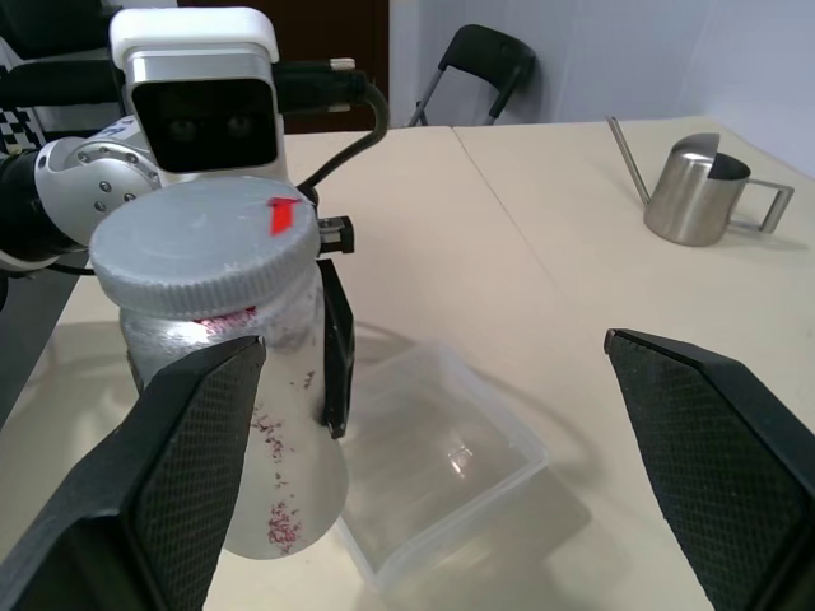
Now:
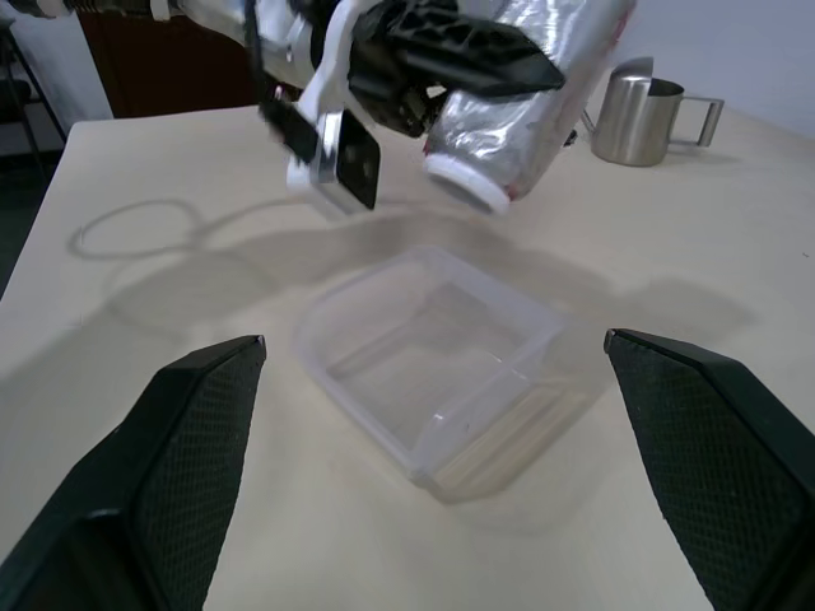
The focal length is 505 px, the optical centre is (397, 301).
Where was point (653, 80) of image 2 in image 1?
[717, 159]
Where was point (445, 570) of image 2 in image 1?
out of view
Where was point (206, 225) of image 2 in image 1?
hidden
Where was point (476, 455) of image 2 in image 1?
[440, 587]
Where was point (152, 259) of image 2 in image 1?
hidden
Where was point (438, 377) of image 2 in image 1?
[422, 490]
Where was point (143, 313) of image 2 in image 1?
hidden
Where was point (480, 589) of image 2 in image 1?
out of view
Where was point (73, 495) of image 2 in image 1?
on the gripper
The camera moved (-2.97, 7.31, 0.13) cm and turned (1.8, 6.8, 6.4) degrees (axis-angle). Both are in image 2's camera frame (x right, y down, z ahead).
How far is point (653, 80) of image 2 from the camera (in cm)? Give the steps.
In image 1: (717, 159)
Lens distortion: small
Without the rotation = (717, 159) rotated by (-1.8, -6.8, -6.4) degrees = (621, 155)
Disparity in y = 155 − 80 = 75 px
Pixels from centre = 155 − 301 = -146 px
Depth = (focal length × move down − pixels from centre × move ahead) / disparity = (505 × 7.31 − (-146) × 0.13) / 75 = (3691.55 − (-18.98)) / 75 = 3710.53 / 75 = 49.5 cm
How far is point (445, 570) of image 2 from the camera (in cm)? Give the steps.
In image 1: out of view, so can't triangulate
Depth ≈ 19.9 cm
